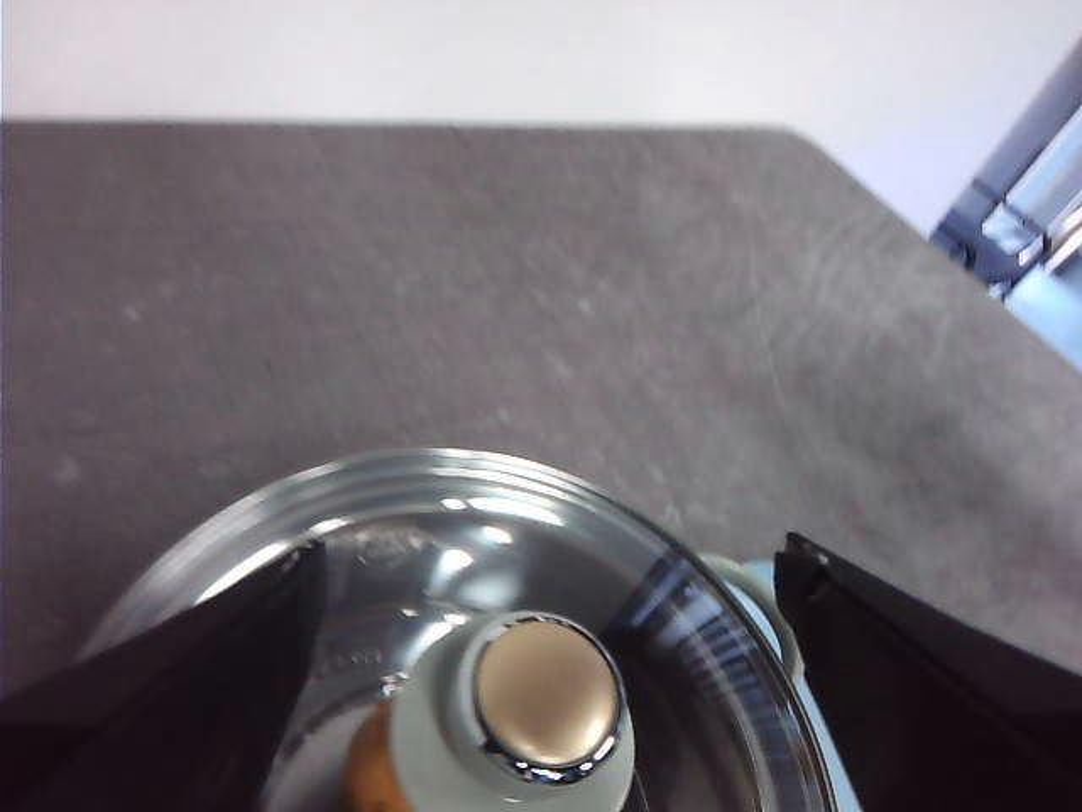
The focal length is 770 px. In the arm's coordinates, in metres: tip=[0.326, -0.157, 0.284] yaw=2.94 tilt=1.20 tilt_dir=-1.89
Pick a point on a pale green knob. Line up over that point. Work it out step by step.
Pale green knob: at (541, 701)
Spot straight below the gripper: (437, 796)
Offset right in the image ≈ 0.022 m
Offset up in the image ≈ 0.018 m
Image right, in the arm's axes = (cos(yaw), sin(yaw)) = (cos(2.94), sin(2.94)) = (-0.980, 0.200)
Image up, in the arm's axes = (-sin(yaw), cos(yaw)) = (-0.200, -0.980)
Move = offset right · image right + offset up · image up = 0.022 · (-0.980, 0.200) + 0.018 · (-0.200, -0.980) = (-0.025, -0.013) m
Goal = tip + move = (0.326, -0.157) + (-0.025, -0.013) = (0.301, -0.170) m
Distance to move = √((-0.025)² + (-0.013)²) = 0.028 m
Lined up to begin with (within 0.02 m)? 0.028 ≥ 0.02, so no
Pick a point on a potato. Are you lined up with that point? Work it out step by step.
Potato: at (367, 767)
Spot straight below the gripper: (437, 796)
Offset right in the image ≈ -0.014 m
Offset up in the image ≈ 0.038 m
Image right, in the arm's axes = (cos(yaw), sin(yaw)) = (cos(2.94), sin(2.94)) = (-0.980, 0.200)
Image up, in the arm's axes = (-sin(yaw), cos(yaw)) = (-0.200, -0.980)
Move = offset right · image right + offset up · image up = -0.014 · (-0.980, 0.200) + 0.038 · (-0.200, -0.980) = (0.006, -0.040) m
Goal = tip + move = (0.326, -0.157) + (0.006, -0.040) = (0.332, -0.197) m
Distance to move = √(0.006² + (-0.040)²) = 0.040 m
Lined up (within 0.02 m)? 0.040 ≥ 0.02, so no
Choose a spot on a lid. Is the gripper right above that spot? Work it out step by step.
Lid: at (459, 560)
Spot straight below the gripper: (437, 796)
Offset right in the image ≈ 0.008 m
Offset up in the image ≈ 0.120 m
Image right, in the arm's axes = (cos(yaw), sin(yaw)) = (cos(2.94), sin(2.94)) = (-0.980, 0.200)
Image up, in the arm's axes = (-sin(yaw), cos(yaw)) = (-0.200, -0.980)
Move = offset right · image right + offset up · image up = 0.008 · (-0.980, 0.200) + 0.120 · (-0.200, -0.980) = (-0.032, -0.116) m
Goal = tip + move = (0.326, -0.157) + (-0.032, -0.116) = (0.294, -0.273) m
Distance to move = √((-0.032)² + (-0.116)²) = 0.120 m
Lined up (within 0.02 m)? 0.120 ≥ 0.02, so no
